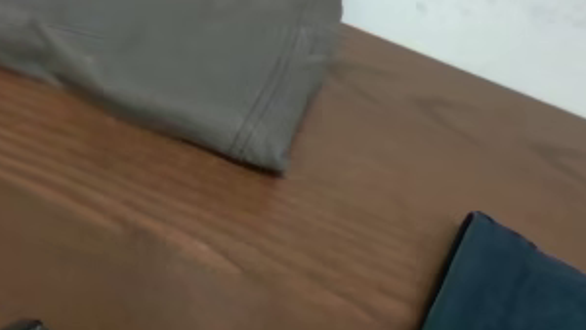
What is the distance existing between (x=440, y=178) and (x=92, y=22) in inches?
10.01

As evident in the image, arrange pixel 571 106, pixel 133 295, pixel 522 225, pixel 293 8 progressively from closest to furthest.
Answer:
pixel 133 295 → pixel 522 225 → pixel 293 8 → pixel 571 106

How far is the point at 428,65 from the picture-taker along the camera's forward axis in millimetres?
584

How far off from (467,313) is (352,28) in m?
0.339

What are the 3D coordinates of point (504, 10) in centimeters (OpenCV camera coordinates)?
(19.4, -14.1, 55.6)

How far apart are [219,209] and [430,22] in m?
0.322

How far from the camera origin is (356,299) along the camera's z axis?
1.090 ft

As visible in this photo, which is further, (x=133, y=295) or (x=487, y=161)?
(x=487, y=161)

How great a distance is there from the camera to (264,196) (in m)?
0.374

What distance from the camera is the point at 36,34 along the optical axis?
38.5 cm

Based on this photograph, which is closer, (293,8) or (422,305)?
(422,305)

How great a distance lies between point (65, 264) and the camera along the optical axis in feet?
0.978

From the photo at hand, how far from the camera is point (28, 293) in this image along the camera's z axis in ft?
0.924

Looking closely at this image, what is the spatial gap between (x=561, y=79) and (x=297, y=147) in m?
0.309

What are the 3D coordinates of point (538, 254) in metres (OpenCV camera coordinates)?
(0.158, 0.058, 0.399)

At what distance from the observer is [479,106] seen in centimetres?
55.2

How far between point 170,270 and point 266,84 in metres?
0.144

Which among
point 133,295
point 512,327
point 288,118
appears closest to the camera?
point 133,295

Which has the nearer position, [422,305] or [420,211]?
[422,305]

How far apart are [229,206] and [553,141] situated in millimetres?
329

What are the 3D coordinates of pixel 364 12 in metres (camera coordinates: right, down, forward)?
(0.067, -0.143, 0.586)

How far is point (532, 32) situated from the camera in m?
0.563

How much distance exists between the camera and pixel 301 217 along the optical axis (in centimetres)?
36.9
